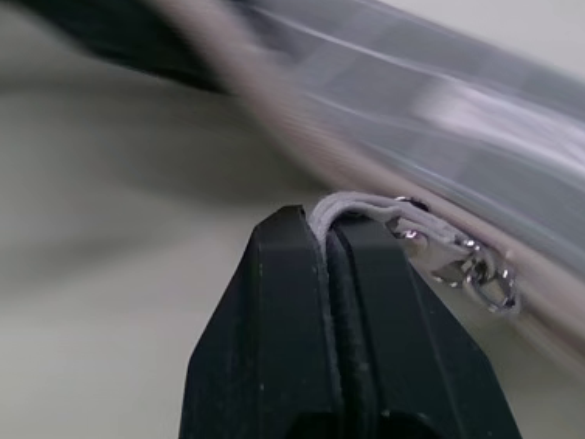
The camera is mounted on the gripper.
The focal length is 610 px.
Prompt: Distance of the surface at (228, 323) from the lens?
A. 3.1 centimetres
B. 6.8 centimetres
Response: B.

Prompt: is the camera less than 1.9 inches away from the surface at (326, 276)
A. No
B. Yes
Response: A.

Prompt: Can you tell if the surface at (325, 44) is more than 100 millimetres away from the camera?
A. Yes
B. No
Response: A.

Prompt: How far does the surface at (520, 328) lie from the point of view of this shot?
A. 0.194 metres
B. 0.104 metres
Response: B.

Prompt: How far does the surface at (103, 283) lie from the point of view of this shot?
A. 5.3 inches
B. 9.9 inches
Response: A.

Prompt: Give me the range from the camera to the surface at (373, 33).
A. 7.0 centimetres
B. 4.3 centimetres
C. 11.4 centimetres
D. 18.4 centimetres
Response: D.

